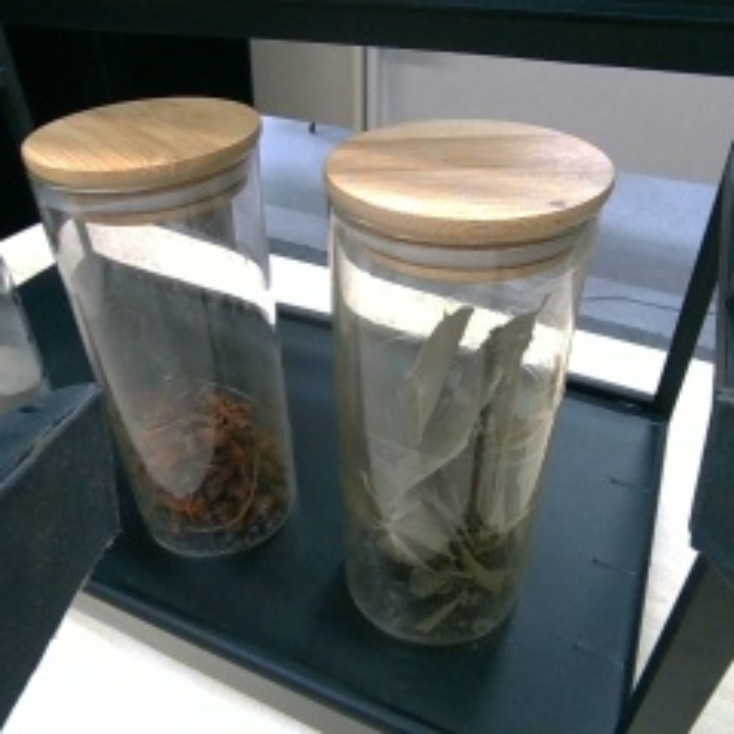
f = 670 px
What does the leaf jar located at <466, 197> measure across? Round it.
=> roughly 6 centimeters
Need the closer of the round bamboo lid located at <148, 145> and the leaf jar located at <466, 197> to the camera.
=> the leaf jar
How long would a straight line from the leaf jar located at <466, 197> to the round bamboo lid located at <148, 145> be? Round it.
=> roughly 9 centimeters
